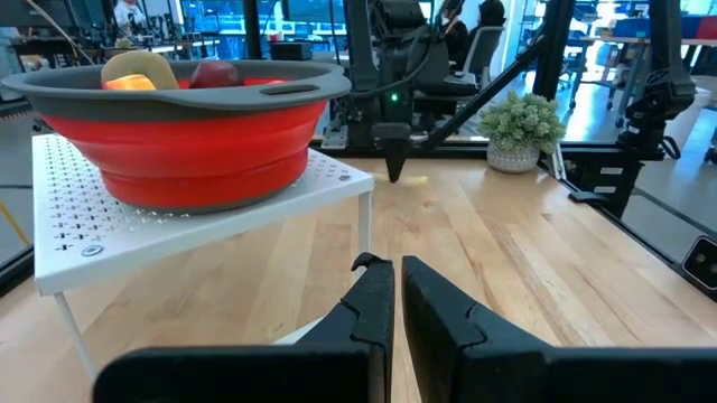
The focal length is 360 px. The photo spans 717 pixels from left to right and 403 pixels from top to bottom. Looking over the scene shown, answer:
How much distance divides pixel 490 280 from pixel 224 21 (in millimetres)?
4895

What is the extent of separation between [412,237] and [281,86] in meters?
0.327

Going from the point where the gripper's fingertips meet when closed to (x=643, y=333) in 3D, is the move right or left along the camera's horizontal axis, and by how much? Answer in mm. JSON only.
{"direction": "right", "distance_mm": 244}

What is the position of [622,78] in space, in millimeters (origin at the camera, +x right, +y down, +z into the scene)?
(3138, -1519, 4310)

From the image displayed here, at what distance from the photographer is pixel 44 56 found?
3789 mm

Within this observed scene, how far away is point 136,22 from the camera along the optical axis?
4185mm

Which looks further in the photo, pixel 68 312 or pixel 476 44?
pixel 476 44

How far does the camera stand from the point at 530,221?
20.25 inches

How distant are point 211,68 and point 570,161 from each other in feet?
2.433

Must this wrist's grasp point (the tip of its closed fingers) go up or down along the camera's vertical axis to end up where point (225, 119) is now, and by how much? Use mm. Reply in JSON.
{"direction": "up", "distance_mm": 61}

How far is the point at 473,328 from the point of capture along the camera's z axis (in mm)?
63

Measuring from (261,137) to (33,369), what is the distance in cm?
27.8

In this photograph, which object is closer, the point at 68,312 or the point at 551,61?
the point at 68,312

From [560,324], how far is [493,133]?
0.405 meters

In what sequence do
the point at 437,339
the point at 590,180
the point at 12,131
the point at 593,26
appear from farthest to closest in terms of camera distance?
the point at 593,26 > the point at 12,131 > the point at 590,180 > the point at 437,339

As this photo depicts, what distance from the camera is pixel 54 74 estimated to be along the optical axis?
240 millimetres

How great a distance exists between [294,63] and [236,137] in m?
0.159

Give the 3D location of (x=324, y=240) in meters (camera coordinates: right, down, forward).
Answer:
(-0.047, 0.045, 0.464)

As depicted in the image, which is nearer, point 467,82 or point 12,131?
point 467,82

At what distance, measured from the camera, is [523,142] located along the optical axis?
62.7cm

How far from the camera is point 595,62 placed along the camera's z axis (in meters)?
4.521

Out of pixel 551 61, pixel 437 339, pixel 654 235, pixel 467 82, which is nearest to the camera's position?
pixel 437 339

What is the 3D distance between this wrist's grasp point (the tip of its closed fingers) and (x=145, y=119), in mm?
139

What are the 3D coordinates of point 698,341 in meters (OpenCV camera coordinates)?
(0.294, 0.119, 0.313)

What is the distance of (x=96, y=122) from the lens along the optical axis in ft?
0.559

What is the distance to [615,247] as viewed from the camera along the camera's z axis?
451 mm

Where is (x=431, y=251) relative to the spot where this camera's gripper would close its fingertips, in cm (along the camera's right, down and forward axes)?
(7.6, 3.7, 33.3)
